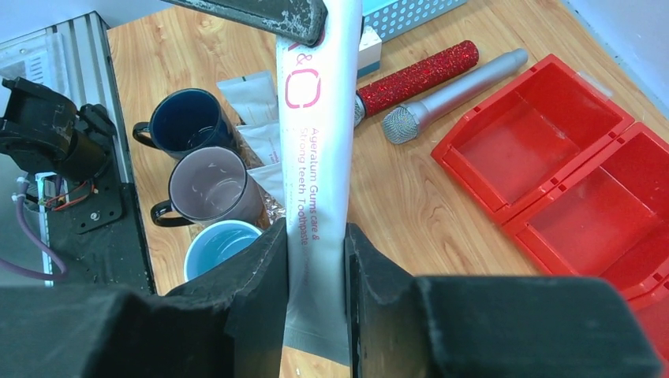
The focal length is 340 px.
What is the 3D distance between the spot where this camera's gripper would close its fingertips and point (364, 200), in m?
0.298

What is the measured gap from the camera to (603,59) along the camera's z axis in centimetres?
48.8

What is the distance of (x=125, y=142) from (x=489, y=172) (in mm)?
524

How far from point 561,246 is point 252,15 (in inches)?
17.17

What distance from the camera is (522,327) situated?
31 mm

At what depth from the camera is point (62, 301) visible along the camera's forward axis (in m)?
0.033

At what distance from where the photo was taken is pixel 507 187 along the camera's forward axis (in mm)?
430

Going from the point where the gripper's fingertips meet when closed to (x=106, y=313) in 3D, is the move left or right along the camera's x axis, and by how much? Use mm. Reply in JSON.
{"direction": "left", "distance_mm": 17}

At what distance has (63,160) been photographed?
1.324 feet

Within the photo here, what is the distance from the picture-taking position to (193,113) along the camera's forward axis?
1.437 feet

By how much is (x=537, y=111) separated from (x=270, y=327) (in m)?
0.489

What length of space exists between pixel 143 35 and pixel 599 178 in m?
0.724

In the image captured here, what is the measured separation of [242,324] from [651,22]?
631 millimetres

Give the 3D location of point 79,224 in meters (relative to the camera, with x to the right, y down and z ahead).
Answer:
(-0.342, 0.050, 0.455)

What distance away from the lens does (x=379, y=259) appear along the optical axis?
98 mm

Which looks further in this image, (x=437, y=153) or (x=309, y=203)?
(x=437, y=153)

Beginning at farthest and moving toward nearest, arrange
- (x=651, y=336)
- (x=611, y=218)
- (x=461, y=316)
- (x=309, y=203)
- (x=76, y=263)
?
(x=76, y=263) > (x=611, y=218) > (x=651, y=336) > (x=309, y=203) > (x=461, y=316)

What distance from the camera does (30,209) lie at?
475mm

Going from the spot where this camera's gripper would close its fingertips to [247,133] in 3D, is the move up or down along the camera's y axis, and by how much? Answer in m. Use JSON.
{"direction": "up", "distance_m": 0.066}

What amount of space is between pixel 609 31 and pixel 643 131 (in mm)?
232

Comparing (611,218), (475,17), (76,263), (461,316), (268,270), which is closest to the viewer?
(461,316)

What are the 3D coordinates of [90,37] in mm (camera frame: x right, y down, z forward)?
(-419, -261, 582)

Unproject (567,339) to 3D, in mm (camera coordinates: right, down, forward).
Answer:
(22, 14, 31)

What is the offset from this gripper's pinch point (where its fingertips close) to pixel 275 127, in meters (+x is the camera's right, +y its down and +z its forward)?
(-0.044, -0.071, 0.156)

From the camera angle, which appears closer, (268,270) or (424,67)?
(268,270)

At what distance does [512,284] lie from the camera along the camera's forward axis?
34 mm

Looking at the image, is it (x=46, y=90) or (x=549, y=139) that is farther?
(x=549, y=139)
